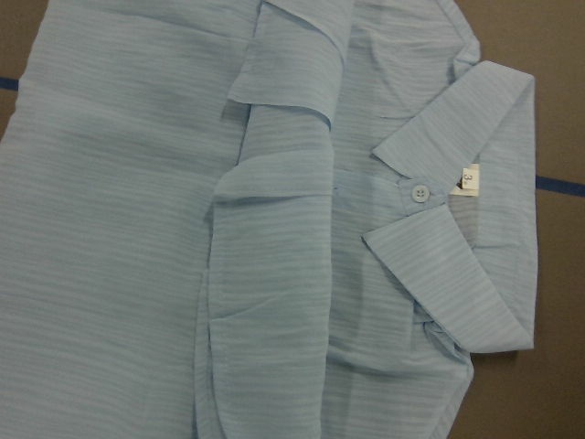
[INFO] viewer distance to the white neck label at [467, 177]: 30.1 cm
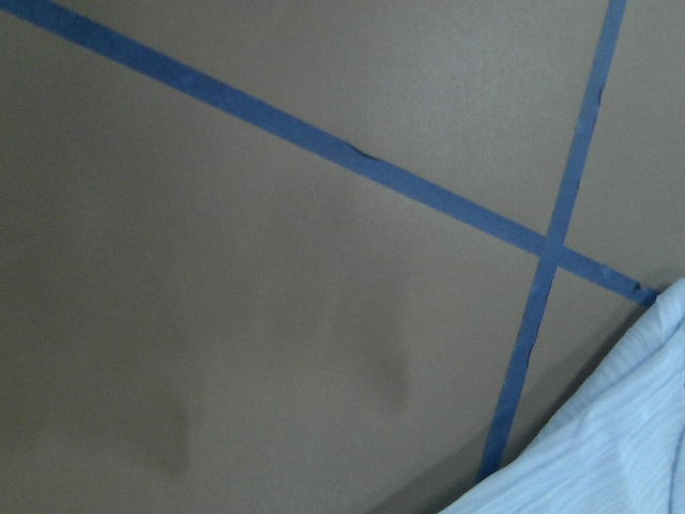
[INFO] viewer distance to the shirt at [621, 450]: 21.8 cm
